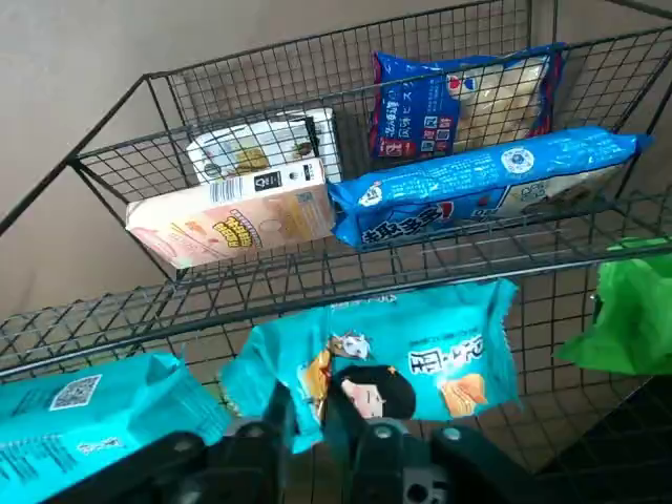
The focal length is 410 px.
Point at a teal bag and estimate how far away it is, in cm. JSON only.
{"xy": [418, 354], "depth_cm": 13.6}
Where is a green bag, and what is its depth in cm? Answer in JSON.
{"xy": [628, 340], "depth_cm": 14.2}
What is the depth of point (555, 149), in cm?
28.9
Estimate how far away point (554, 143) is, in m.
0.291
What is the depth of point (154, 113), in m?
0.462
